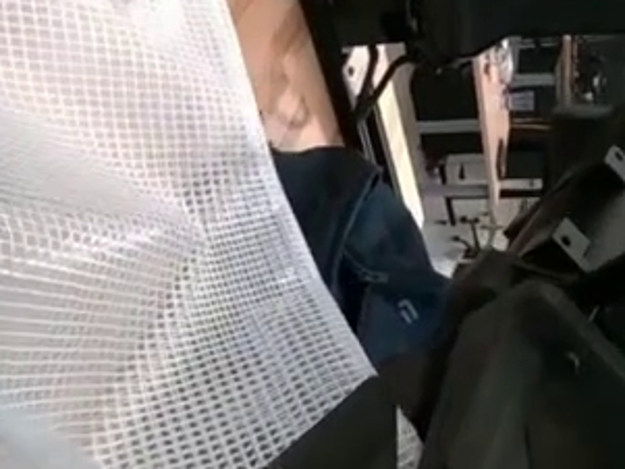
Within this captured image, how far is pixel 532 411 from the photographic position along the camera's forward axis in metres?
0.10

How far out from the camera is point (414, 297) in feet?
2.31

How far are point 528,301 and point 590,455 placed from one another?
0.07 meters

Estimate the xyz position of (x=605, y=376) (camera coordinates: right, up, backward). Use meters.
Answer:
(0.062, -0.030, -0.134)

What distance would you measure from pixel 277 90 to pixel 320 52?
0.09 meters

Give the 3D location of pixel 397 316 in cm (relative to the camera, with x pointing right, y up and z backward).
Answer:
(9.0, -8.6, -69.4)

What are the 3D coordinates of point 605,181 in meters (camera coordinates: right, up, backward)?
(0.085, 0.016, -0.188)

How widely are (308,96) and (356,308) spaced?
0.20 m

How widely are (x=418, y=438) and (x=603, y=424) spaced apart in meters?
0.07

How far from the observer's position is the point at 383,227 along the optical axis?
0.66 meters

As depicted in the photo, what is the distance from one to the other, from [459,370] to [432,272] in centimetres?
58.6

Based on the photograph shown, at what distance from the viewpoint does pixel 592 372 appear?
0.444ft

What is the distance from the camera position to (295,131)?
1.942 ft

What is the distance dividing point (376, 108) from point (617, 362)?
2.049 feet

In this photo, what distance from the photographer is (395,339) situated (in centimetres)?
67.8

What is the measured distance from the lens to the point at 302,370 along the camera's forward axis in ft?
0.55

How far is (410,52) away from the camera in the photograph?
589 mm

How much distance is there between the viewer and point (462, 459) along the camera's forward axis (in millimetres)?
134
